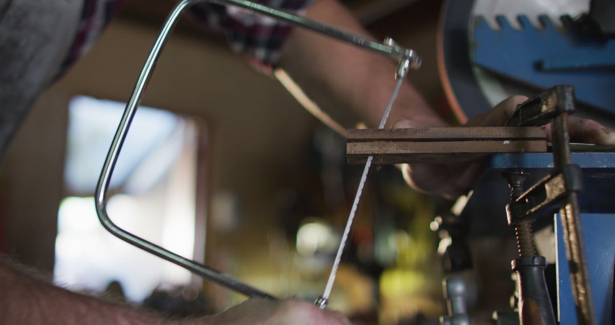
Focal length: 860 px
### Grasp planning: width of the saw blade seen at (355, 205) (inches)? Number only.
0.1

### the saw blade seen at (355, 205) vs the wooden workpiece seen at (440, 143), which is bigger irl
saw blade

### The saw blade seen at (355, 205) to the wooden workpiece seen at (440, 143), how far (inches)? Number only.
2.9

